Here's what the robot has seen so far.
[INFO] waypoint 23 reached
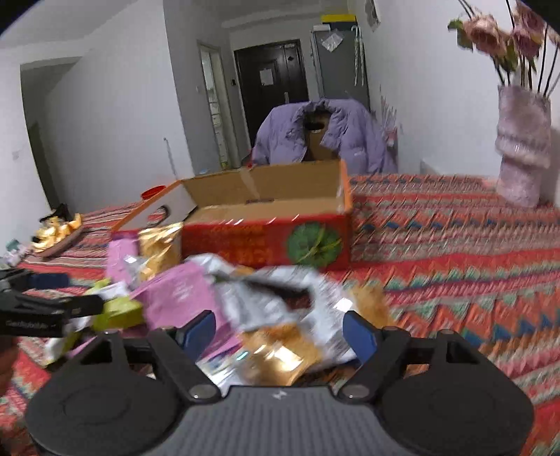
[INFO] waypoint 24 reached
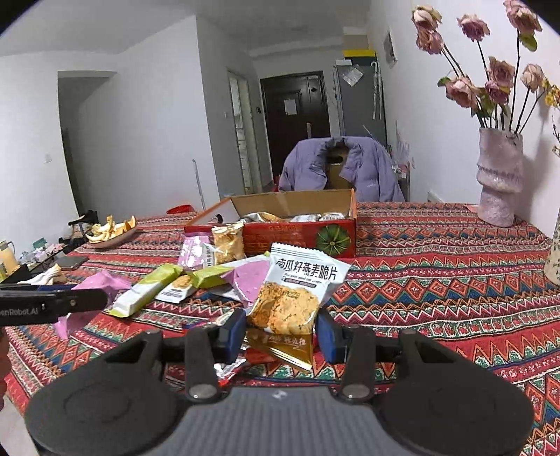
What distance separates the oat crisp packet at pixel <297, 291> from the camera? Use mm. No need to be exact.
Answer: about 147 mm
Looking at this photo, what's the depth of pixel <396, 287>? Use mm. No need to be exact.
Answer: about 340 mm
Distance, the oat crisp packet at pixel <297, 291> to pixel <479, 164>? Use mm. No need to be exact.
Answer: about 635 mm
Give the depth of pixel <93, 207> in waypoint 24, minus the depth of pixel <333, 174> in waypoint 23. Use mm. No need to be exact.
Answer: 3050 mm
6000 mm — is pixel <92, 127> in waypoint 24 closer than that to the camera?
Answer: yes
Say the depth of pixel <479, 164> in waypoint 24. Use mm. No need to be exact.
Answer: about 479 mm
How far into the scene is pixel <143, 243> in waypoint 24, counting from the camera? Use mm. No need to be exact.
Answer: about 653 mm
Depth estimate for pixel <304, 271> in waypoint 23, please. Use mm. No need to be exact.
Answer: about 234 mm
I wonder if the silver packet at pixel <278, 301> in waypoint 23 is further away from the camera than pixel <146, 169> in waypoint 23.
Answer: no
